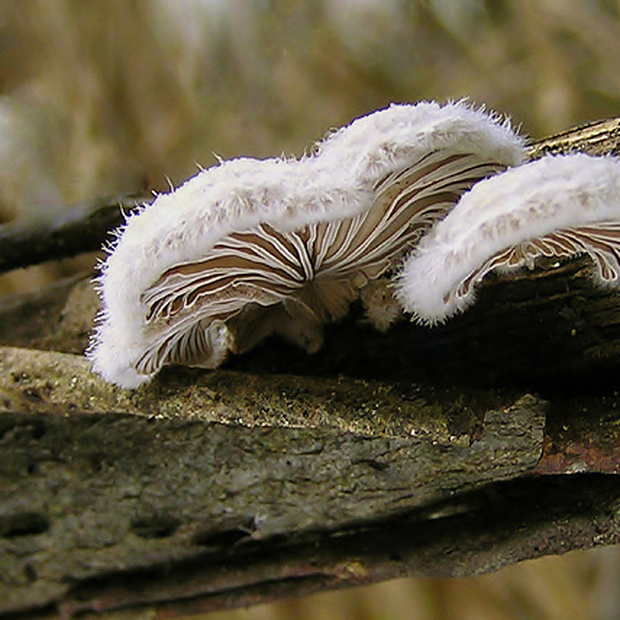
Give me the depth of the fuzzy white mushroom cap located at (287, 236).
Answer:
~5.6cm
Find the distance between the surface at (357, 191) and the camera.
Answer:
~5.3cm
Find out if the surface at (475, 244) is farther than 3cm from the camera
Answer:
yes
Not the pixel distance, the real one: how far is the fuzzy white mushroom cap located at (287, 236) from the surface at (357, 191)?
Answer:
~0.5cm
If I drew a straight line from the surface at (394, 145) to the surface at (475, 244), how long would it be?
Answer:
~0.7cm
